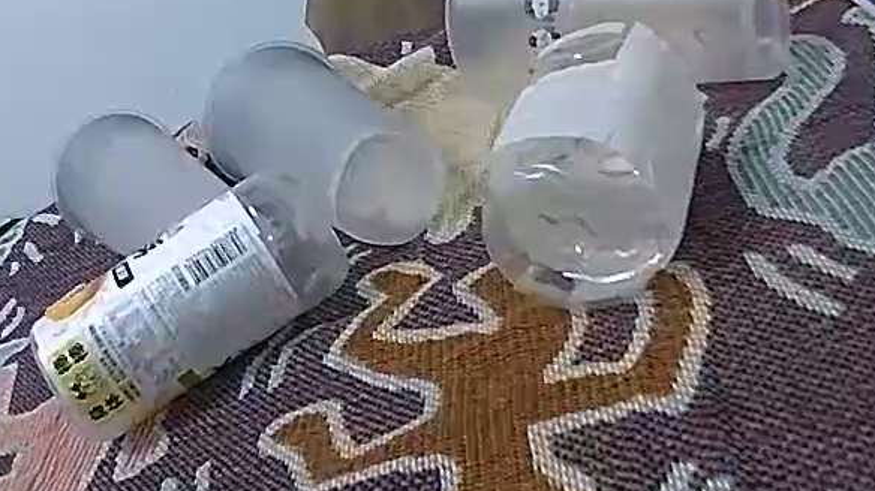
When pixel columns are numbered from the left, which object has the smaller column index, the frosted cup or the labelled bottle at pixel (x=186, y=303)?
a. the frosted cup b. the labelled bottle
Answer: b
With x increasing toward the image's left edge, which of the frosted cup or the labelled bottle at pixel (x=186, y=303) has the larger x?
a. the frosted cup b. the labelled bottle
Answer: b
